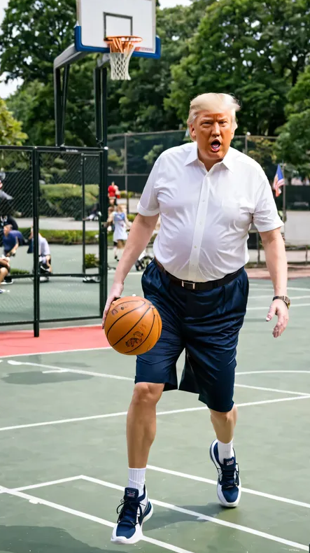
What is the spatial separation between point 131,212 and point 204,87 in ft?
59.7

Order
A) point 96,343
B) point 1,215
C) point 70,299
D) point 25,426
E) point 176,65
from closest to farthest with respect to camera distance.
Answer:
1. point 25,426
2. point 96,343
3. point 70,299
4. point 1,215
5. point 176,65

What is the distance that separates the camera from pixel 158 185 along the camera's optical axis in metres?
5.12

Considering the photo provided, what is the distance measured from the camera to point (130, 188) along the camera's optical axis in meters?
32.0

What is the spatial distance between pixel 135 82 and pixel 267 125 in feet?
38.3

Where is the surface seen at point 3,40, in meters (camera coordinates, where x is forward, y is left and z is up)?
(60.54, 9.97, 15.53)

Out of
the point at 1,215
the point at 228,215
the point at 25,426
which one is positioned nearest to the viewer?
the point at 228,215

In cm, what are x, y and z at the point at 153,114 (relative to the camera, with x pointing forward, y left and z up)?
(5713, 9, 1008)

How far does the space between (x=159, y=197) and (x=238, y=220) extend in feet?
1.50

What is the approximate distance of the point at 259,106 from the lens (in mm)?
46637

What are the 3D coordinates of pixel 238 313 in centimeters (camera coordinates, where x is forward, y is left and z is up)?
(528, -48, -21)

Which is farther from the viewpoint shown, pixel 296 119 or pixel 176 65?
pixel 176 65

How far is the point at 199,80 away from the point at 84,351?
37942 millimetres

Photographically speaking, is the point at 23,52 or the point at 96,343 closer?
the point at 96,343

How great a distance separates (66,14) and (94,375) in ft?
171

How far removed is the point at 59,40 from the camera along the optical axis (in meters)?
59.3

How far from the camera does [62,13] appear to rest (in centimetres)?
5913

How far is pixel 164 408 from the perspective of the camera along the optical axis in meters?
8.59

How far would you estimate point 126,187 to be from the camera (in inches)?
1256

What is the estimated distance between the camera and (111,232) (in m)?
37.3

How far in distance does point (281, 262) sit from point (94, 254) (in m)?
22.4

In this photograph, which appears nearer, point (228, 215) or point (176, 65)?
point (228, 215)

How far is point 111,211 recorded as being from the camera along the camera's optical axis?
29.0 metres
